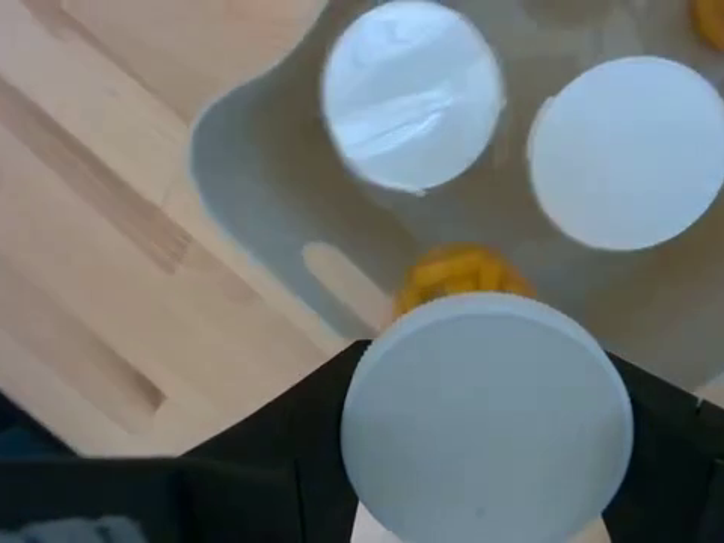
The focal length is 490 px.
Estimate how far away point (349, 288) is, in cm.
22.2
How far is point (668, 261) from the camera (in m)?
0.174
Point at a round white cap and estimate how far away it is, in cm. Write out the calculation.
Location: (629, 145)
Edge pixels: (629, 58), (629, 249)
Size in pixels = 249 − 58 = 191 px
Real size ≈ 4.4 cm
Distance from the camera = focal length × real size / size in pixels = 490 × 4.4 / 191 = 11.3 cm
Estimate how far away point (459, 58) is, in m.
0.117
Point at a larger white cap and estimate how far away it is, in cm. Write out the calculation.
Location: (487, 427)
Edge pixels: (343, 417), (631, 417)
Size in pixels = 631 − 343 = 288 px
Real size ≈ 4.3 cm
Distance from the camera = focal length × real size / size in pixels = 490 × 4.3 / 288 = 7.3 cm
